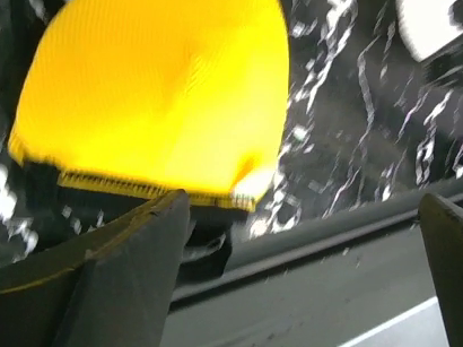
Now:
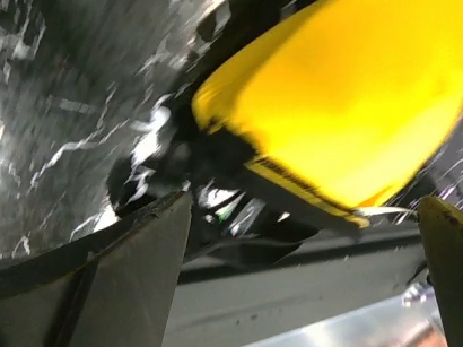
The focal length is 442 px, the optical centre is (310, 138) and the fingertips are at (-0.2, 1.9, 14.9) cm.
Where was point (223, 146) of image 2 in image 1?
[37, 176]
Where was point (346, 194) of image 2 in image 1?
[199, 179]
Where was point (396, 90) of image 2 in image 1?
[159, 67]
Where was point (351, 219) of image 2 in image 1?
[231, 206]
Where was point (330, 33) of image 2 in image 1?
[68, 43]
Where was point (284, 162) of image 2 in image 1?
[95, 168]
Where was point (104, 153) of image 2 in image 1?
out of view
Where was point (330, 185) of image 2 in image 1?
[163, 175]
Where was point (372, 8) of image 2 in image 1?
[102, 8]
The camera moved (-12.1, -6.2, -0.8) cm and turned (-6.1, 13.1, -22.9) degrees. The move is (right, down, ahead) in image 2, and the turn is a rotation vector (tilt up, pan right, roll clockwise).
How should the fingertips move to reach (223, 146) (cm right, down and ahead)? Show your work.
Same point in image 1: (37, 176)
Lens distortion: small
With the camera's turn undone = (37, 176) rotated by (6.1, -13.1, 22.9) degrees = (-112, -22)
Disparity in x = -112 - 223 = -335 px
Pixels from centre = -112 - 310 = -422 px
Depth = (focal length * move right - pixels from centre * move ahead) / disparity = (442 * (-12.1) - (-422) * (-0.8)) / (-335) = (-5348.2 - 337.6) / (-335) = -5685.8 / (-335) = 17.0 cm
Right of the camera = (x - centre x) * depth / focal length = (223 - 310) * 17.0 / 442 = -3.3 cm
Down from the camera = (y - centre y) * depth / focal length = (146 - 138) * 17.0 / 442 = 0.3 cm
Offset = (right, down, depth) - fingertips = (-3.3, 0.3, 17.0) - (-0.2, 1.9, 14.9) = (-3.1, -1.6, 2.1) cm
Would the fingertips close on that exact spot? no
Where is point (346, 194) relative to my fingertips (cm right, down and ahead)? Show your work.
Same point in image 1: (199, 179)
Lens distortion: small
With the camera's turn undone = (199, 179) rotated by (6.1, -13.1, 22.9) degrees = (87, 62)
Disparity in x = 87 - 346 = -259 px
Pixels from centre = 87 - 310 = -223 px
Depth = (focal length * move right - pixels from centre * move ahead) / disparity = (442 * (-12.1) - (-223) * (-0.8)) / (-259) = (-5348.2 - 178.4) / (-259) = -5526.6 / (-259) = 21.3 cm
Right of the camera = (x - centre x) * depth / focal length = (346 - 310) * 21.3 / 442 = 1.7 cm
Down from the camera = (y - centre y) * depth / focal length = (194 - 138) * 21.3 / 442 = 2.7 cm
Offset = (right, down, depth) - fingertips = (1.7, 2.7, 21.3) - (-0.2, 1.9, 14.9) = (1.9, 0.8, 6.4) cm
Would the fingertips close on that exact spot? no
